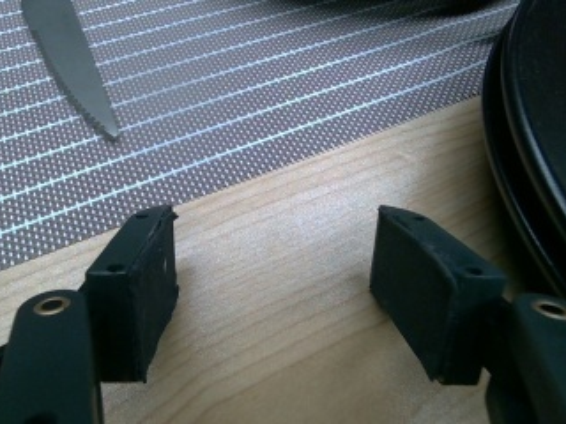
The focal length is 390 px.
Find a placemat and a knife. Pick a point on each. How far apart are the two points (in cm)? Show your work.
Placemat: pixel (253, 82), depth ≈ 14.7 cm
Knife: pixel (89, 103), depth ≈ 14.0 cm
Offset in the image plane ≈ 6.1 cm
Depth offset = 14.7 − 14.0 = 0.7 cm
Straight-line distance = √(offset in the image plane² + depth offset²) = √(6.1² + 0.7²) = 6.1 cm
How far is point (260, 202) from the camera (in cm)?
12.0
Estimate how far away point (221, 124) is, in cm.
13.6
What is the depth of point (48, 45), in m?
0.156
